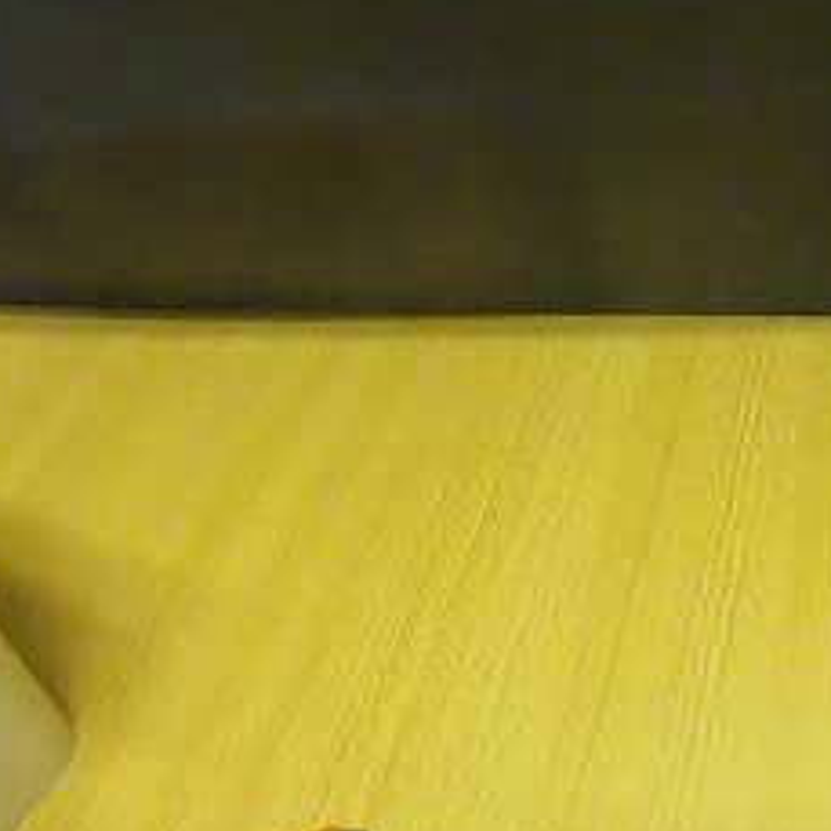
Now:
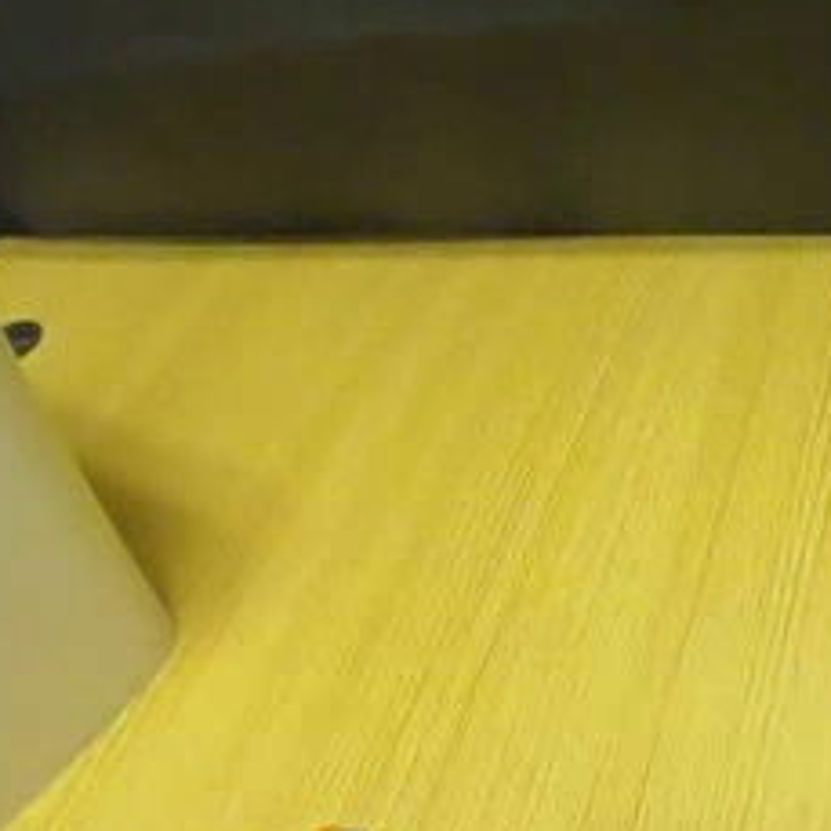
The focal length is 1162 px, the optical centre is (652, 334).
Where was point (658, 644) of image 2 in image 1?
[562, 755]
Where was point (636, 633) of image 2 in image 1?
[540, 743]
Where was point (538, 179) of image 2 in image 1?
[433, 256]
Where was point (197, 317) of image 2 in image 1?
[91, 393]
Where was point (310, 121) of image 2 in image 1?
[199, 195]
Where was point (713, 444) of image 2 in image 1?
[614, 540]
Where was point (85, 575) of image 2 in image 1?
out of view
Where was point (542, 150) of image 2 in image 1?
[437, 227]
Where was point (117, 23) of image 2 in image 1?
[2, 92]
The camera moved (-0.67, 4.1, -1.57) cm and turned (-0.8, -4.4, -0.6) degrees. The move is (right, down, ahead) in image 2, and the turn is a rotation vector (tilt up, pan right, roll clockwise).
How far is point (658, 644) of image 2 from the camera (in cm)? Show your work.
Same point in image 1: (562, 755)
Lens distortion: too large to triangulate
Estimated depth ~ 44.6 cm
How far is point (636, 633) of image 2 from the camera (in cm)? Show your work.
Same point in image 1: (540, 743)
Lens distortion: too large to triangulate
Estimated depth ~ 45.3 cm
